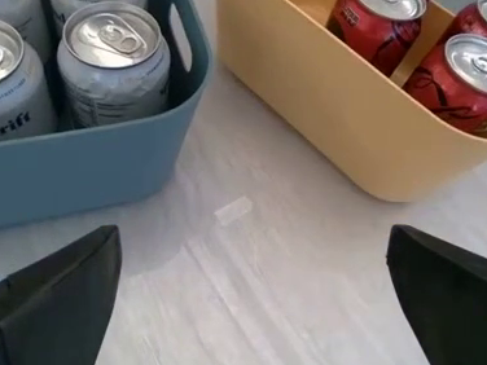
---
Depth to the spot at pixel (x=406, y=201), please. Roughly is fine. Around 35 centimetres
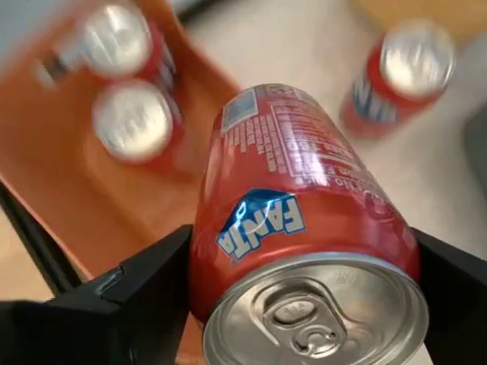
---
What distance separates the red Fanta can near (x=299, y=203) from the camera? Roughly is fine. Around 8 centimetres
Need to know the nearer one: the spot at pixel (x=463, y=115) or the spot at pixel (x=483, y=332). The spot at pixel (x=483, y=332)
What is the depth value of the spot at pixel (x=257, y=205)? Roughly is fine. Around 8 centimetres
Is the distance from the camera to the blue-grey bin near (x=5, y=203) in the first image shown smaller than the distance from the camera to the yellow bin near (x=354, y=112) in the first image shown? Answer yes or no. Yes
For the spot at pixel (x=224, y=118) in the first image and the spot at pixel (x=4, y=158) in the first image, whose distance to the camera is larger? The spot at pixel (x=224, y=118) in the first image
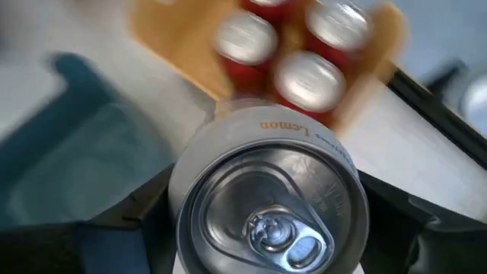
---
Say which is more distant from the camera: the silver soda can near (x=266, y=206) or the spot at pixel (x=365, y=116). The spot at pixel (x=365, y=116)
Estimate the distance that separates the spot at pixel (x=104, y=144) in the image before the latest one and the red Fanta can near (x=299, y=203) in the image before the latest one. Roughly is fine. Around 21 centimetres
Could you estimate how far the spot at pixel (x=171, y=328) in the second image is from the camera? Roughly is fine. Around 8 centimetres
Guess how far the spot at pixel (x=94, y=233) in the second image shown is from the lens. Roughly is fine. Around 28 centimetres
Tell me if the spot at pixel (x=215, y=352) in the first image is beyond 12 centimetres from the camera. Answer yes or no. Yes
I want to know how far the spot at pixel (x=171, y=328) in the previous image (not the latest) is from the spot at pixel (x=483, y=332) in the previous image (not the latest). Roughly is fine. Around 7 centimetres
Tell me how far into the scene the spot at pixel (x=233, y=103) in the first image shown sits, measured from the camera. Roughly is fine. Around 39 centimetres
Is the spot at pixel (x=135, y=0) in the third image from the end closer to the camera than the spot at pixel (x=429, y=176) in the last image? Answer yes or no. Yes
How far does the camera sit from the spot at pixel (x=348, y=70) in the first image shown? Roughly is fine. Around 28 centimetres
